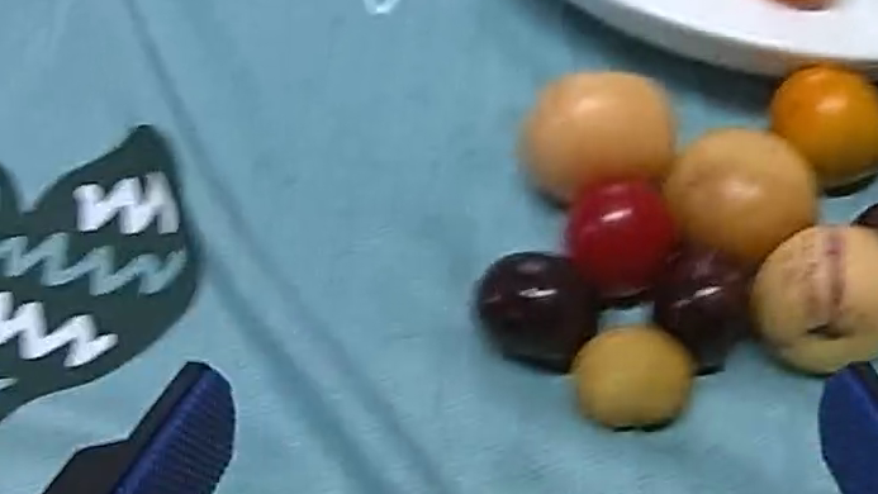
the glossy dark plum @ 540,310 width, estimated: 31 mm
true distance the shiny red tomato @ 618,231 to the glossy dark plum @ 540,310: 31 mm
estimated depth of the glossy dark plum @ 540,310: 186 mm
